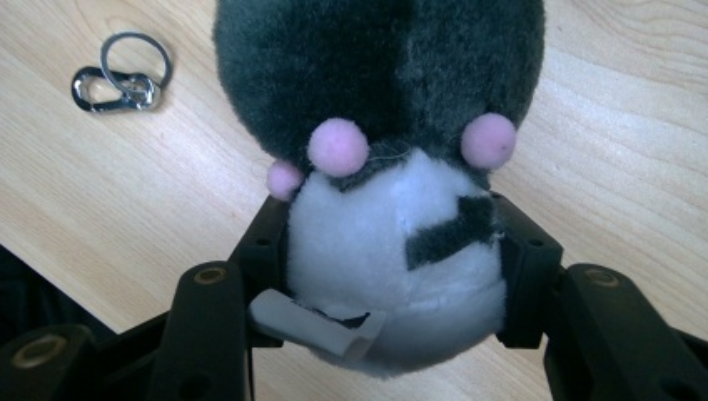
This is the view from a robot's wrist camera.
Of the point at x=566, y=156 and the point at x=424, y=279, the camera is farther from the point at x=566, y=156.
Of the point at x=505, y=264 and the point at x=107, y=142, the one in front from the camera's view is the point at x=505, y=264.
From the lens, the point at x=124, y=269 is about 19.5 centimeters away.
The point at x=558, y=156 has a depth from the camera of 16.9 centimeters.
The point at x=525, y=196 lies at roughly 17.2 centimeters from the camera.
